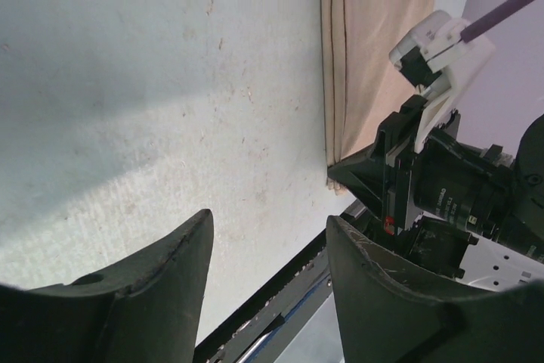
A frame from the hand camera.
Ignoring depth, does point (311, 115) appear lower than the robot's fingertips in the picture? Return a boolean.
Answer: false
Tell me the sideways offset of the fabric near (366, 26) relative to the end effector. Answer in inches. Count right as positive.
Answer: 3
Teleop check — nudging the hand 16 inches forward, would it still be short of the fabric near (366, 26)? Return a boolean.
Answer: false
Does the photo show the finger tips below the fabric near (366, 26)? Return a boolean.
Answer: true
